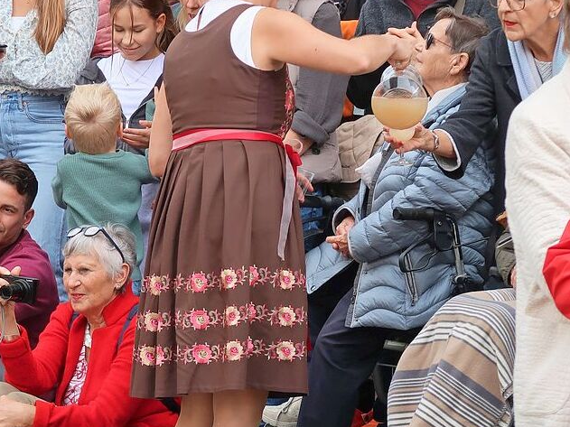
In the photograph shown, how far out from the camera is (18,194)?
6.13 meters

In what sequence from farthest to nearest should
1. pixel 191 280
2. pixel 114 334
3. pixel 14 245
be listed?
pixel 14 245
pixel 114 334
pixel 191 280

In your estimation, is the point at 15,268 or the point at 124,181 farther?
the point at 124,181

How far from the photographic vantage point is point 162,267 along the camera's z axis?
4.18 m

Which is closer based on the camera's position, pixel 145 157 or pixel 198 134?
pixel 198 134

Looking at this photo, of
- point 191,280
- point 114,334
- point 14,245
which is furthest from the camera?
point 14,245

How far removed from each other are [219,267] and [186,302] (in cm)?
14

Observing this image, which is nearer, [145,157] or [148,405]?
[148,405]

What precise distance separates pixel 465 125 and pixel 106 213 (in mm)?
1872

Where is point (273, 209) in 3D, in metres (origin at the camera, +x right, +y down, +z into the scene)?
(-0.04, -0.01, 4.15)

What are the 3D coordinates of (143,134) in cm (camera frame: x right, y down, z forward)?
(-64, -35, 620)

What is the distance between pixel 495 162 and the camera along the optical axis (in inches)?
204

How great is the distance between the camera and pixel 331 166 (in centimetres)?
589

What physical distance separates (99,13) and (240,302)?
134 inches

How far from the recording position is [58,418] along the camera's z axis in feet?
16.0

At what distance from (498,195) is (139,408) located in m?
1.55

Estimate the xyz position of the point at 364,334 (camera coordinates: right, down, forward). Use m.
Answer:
(0.31, 0.46, 5.32)

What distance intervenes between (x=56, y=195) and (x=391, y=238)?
188 centimetres

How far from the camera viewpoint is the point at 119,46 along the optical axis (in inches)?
262

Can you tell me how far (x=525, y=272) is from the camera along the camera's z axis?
3.43 meters

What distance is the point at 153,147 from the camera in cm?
448

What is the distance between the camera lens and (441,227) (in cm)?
514

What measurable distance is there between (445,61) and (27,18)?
2360 millimetres
